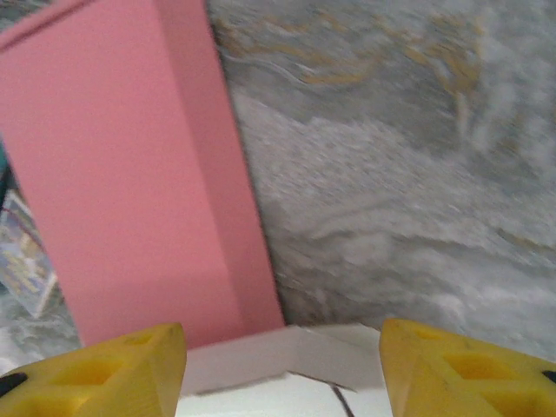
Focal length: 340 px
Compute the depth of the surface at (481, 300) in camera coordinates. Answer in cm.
Depth: 14.9 centimeters.
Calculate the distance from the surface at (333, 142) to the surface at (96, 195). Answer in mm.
About 125 millimeters apart.
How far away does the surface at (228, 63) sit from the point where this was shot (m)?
0.162 meters from the camera.
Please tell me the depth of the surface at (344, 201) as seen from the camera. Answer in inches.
Close to 6.3 inches.
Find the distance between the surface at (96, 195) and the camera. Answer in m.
Depth: 0.178 meters.
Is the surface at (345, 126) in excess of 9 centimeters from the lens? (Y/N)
Y
